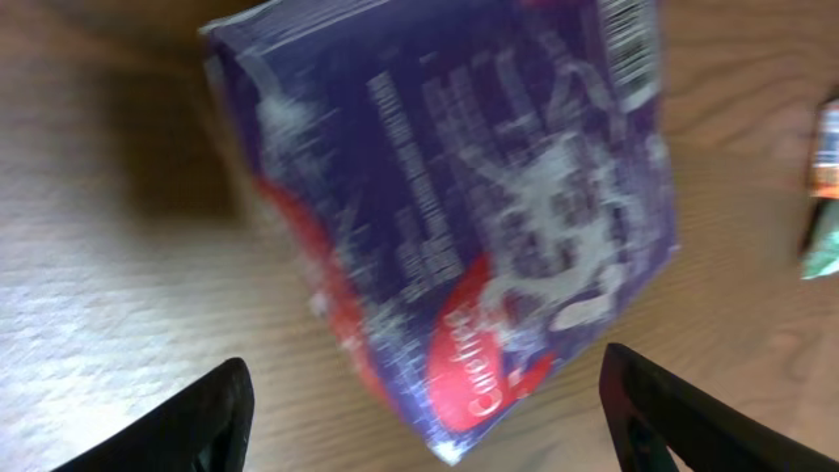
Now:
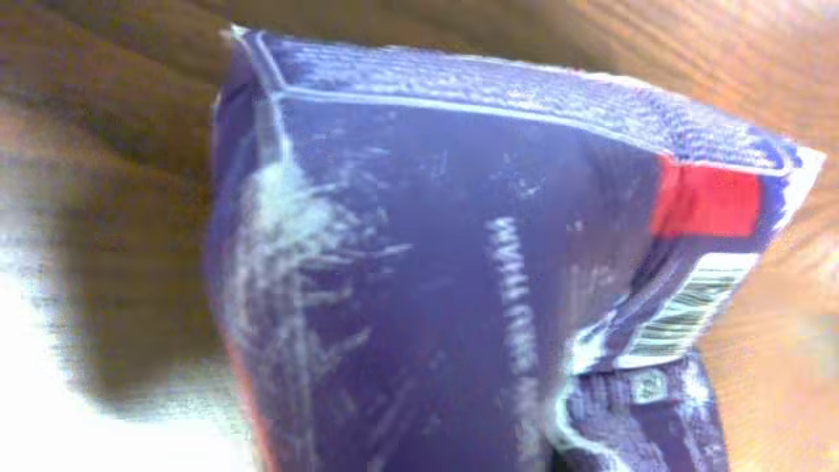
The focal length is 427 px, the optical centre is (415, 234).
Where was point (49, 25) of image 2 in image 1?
out of view
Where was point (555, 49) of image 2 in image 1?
out of view
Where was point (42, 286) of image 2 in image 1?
out of view
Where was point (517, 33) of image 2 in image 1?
out of view
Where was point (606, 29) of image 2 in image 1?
out of view
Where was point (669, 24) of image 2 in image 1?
out of view
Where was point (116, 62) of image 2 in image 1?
out of view
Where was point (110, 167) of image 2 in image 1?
out of view
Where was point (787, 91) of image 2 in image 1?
out of view
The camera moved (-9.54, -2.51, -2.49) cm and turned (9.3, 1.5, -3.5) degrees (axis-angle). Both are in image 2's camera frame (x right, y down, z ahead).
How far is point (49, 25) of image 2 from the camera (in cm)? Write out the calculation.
In image 1: out of view, so can't triangulate
Estimated depth ≈ 7.7 cm
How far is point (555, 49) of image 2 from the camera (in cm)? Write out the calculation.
In image 1: out of view, so can't triangulate
Estimated depth ≈ 14.5 cm
